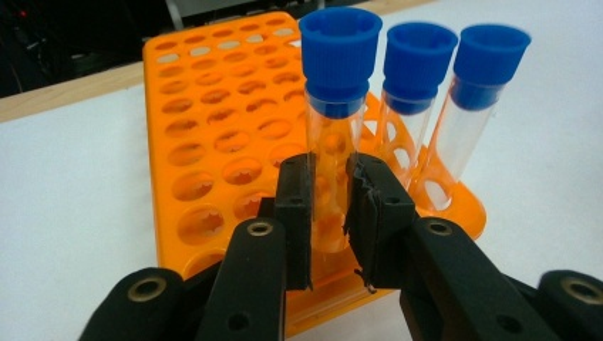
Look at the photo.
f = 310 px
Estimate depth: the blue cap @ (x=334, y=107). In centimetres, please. 5.9
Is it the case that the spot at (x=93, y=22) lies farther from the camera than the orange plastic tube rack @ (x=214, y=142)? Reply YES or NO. YES
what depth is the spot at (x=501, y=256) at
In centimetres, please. 15.6
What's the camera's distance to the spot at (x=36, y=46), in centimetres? 124.0
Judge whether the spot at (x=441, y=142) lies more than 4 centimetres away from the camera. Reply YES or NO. YES
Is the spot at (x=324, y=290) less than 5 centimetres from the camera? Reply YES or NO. NO
